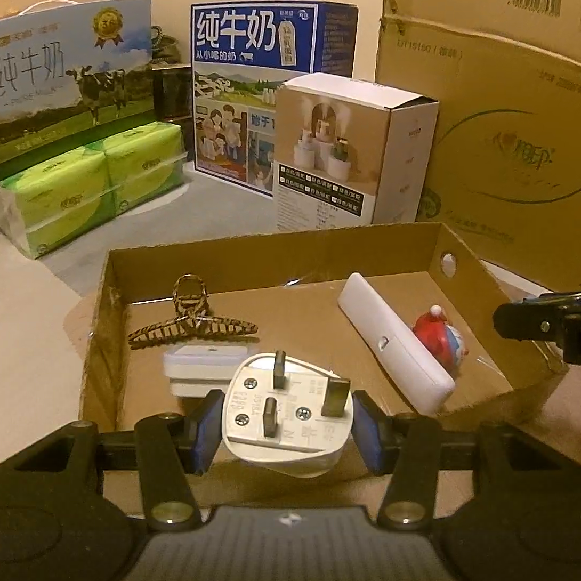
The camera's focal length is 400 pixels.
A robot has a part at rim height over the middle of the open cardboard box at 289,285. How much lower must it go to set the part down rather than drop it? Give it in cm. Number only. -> 6.1
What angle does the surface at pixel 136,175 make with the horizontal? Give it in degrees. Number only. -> 89
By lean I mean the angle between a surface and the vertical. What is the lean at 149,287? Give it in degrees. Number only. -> 1
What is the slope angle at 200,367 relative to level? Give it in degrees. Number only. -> 41
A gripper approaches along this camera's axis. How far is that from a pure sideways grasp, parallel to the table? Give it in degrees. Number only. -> 39
